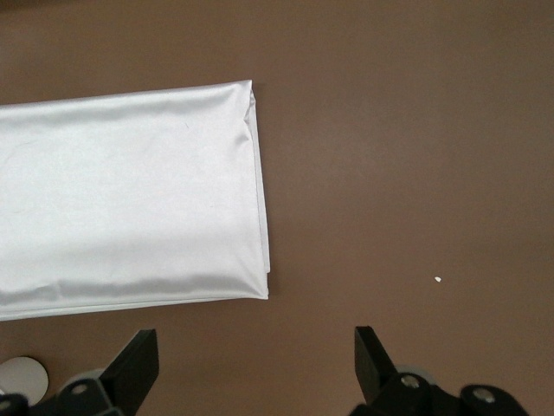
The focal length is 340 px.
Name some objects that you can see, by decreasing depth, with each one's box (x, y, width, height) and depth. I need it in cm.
- folded white cloth: [0, 81, 269, 239], 54.5 cm
- white round object: [0, 357, 48, 49], 52.9 cm

